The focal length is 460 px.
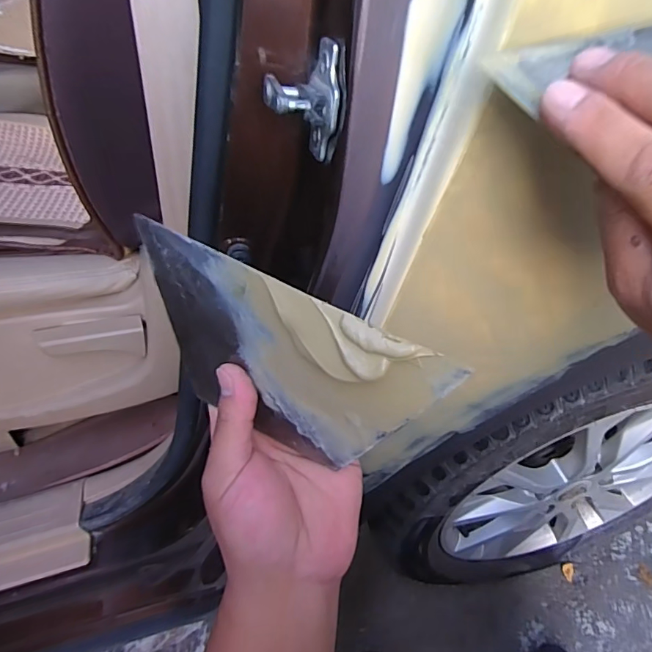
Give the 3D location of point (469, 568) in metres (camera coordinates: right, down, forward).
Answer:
(0.251, 0.422, 0.785)

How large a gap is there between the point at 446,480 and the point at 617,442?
0.27 metres

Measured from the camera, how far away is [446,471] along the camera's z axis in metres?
0.53

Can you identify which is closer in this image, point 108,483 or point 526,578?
point 108,483

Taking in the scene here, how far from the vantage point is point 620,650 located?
776mm

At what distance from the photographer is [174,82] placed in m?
0.37

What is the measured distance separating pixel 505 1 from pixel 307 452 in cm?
24.9

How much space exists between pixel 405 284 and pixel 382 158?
76 mm

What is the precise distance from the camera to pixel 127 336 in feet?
1.86

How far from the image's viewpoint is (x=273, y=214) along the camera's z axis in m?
0.37

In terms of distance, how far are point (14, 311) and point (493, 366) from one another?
1.704ft

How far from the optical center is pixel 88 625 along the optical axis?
0.64 m

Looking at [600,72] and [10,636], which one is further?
[10,636]

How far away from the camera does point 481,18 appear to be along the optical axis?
209 mm

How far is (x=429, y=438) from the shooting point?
1.254ft

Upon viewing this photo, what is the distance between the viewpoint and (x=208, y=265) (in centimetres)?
23.2

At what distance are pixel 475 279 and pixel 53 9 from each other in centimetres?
39.0

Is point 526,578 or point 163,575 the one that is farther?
point 526,578

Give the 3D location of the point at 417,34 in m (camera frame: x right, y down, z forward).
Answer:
(0.048, -0.151, 0.233)

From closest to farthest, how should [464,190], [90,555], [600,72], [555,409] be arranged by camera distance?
[600,72] → [464,190] → [555,409] → [90,555]

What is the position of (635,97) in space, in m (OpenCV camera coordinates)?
(0.111, -0.082, 0.158)

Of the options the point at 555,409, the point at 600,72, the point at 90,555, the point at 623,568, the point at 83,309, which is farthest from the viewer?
the point at 623,568

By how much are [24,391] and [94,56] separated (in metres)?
0.40
